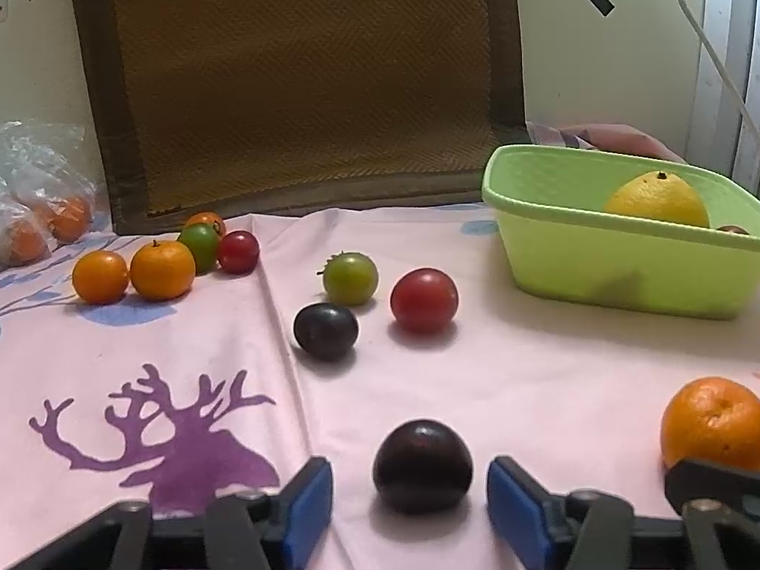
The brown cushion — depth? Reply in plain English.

Close to 39.0 cm.

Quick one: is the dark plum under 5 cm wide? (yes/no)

Yes

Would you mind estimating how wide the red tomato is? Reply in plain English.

That'd be about 3.1 cm.

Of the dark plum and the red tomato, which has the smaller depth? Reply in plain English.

The dark plum, by the look of it.

